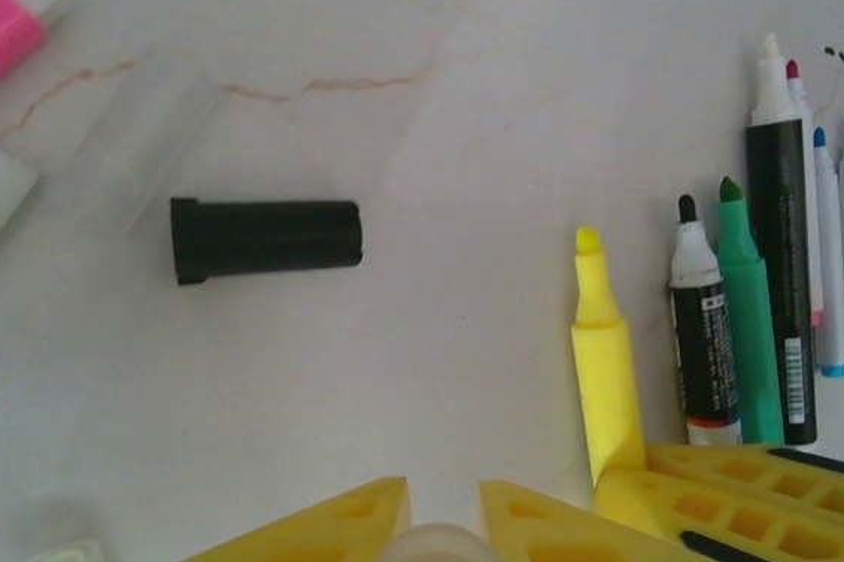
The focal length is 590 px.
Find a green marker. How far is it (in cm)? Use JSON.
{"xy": [741, 266], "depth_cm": 17.9}
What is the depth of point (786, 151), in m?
0.180
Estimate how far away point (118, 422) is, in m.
0.121
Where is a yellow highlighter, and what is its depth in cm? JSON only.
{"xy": [600, 330], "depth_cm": 15.7}
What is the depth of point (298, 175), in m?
0.131
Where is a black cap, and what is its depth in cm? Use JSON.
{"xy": [221, 239], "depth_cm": 11.4}
